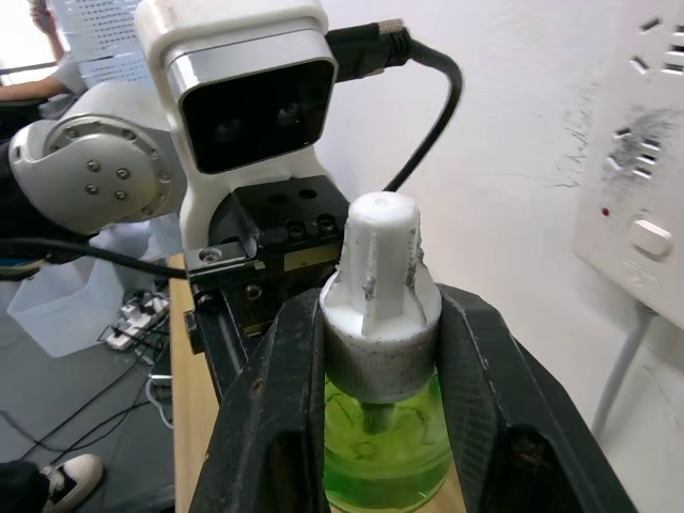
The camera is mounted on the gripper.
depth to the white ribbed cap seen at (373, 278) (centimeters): 7.9
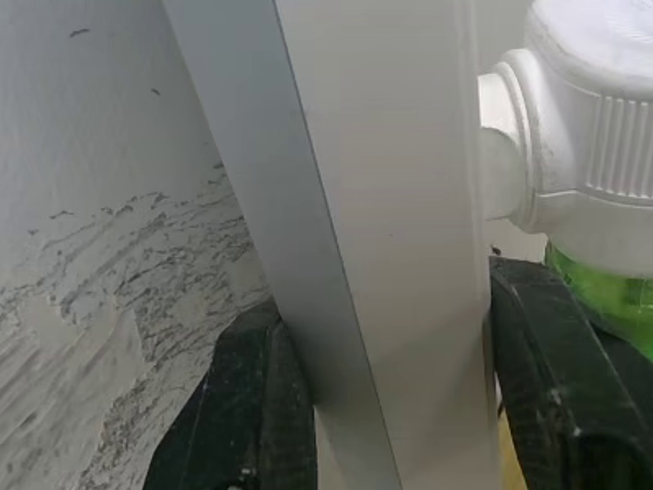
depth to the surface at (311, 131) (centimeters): 6.9
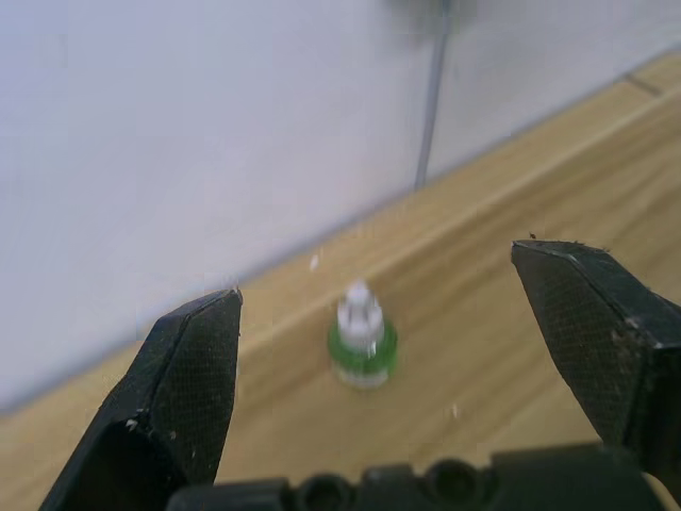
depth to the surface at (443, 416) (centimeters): 25.7
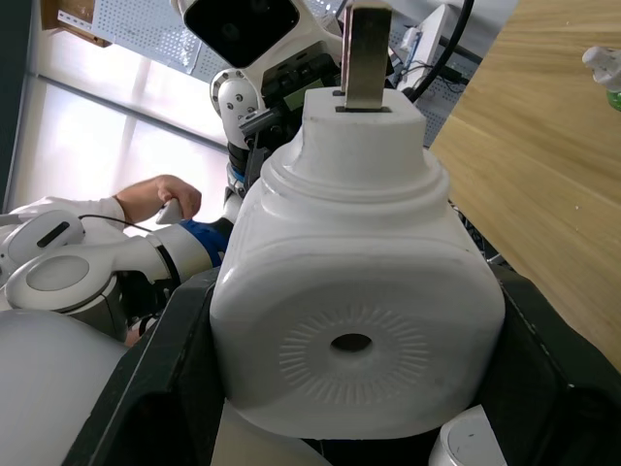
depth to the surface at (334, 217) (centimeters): 6.6
